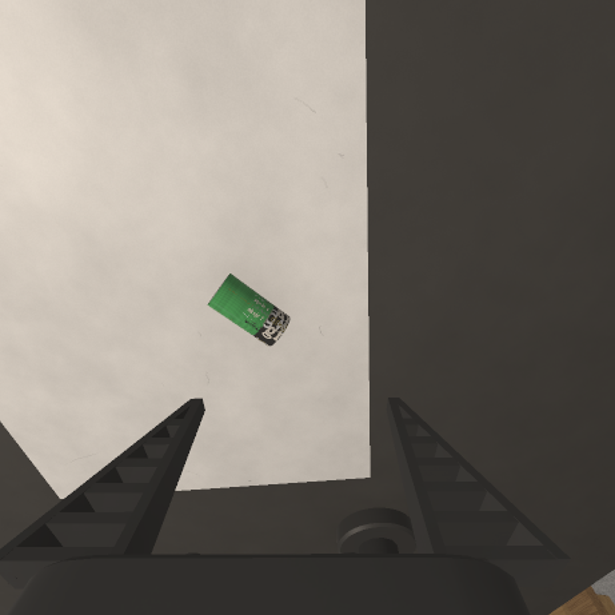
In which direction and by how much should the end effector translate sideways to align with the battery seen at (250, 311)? 35 millimeters left.
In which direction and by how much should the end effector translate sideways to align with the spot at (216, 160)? 50 millimeters left.
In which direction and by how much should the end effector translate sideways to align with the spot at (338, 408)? 26 millimeters right.
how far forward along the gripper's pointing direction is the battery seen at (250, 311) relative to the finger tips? Roughly 89 millimeters.
